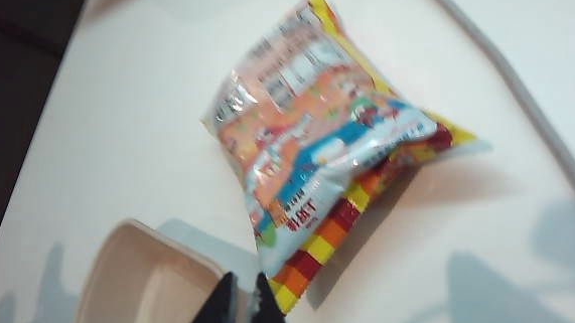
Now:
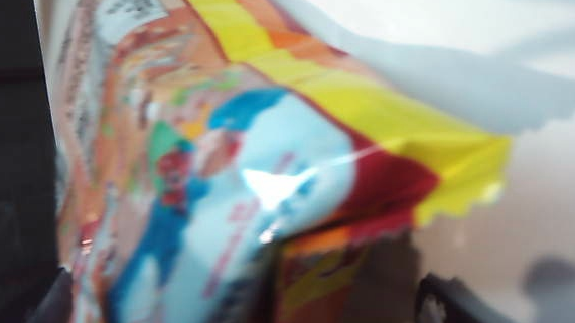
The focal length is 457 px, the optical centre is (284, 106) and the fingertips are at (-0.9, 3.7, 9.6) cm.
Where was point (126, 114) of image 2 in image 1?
[337, 90]
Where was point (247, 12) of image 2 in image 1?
[379, 79]
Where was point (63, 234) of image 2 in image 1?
[237, 130]
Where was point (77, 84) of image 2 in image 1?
[276, 69]
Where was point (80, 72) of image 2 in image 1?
[280, 65]
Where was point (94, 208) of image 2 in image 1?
[286, 121]
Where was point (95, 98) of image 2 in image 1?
[300, 80]
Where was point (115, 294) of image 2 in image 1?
[307, 149]
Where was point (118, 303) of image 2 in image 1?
[309, 152]
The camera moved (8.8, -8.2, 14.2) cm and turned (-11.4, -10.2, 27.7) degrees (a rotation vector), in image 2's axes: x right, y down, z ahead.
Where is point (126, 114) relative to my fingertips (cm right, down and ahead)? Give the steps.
Match in image 1: (337, 90)
Lens distortion: small
Corrected for the turn = (337, 90) rotated by (11.4, 10.2, -27.7) degrees = (385, -47)
Shift in x = 385 - 126 = 259 px
Pixels from centre = 385 - 284 = 101 px
Depth = (focal length * move right - pixels from centre * move ahead) / shift = (457 * 8.8 - 101 * 14.2) / 259 = (4021.6 - 1434.2) / 259 = 2587.4 / 259 = 10.0 cm
Right of the camera = (x - centre x) * depth / focal length = (126 - 284) * 10.0 / 457 = -3.5 cm
Down from the camera = (y - centre y) * depth / focal length = (114 - 106) * 10.0 / 457 = 0.2 cm
Offset = (right, down, depth) - fingertips = (-3.5, 0.2, 10.0) - (-0.9, 3.7, 9.6) = (-2.6, -3.5, 0.4) cm
Between the fingers? no
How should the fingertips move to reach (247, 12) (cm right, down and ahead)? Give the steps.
Match in image 1: (379, 79)
Lens distortion: small
Corrected for the turn = (379, 79) rotated by (11.4, 10.2, -27.7) degrees = (422, -82)
Shift in x = 422 - 247 = 175 px
Pixels from centre = 422 - 284 = 138 px
Depth = (focal length * move right - pixels from centre * move ahead) / shift = (457 * 8.8 - 138 * 14.2) / 175 = (4021.6 - 1959.6) / 175 = 2062 / 175 = 11.8 cm
Right of the camera = (x - centre x) * depth / focal length = (247 - 284) * 11.8 / 457 = -1.0 cm
Down from the camera = (y - centre y) * depth / focal length = (12 - 106) * 11.8 / 457 = -2.4 cm
Offset = (right, down, depth) - fingertips = (-1.0, -2.4, 11.8) - (-0.9, 3.7, 9.6) = (-0.1, -6.1, 2.2) cm
Between the fingers? no
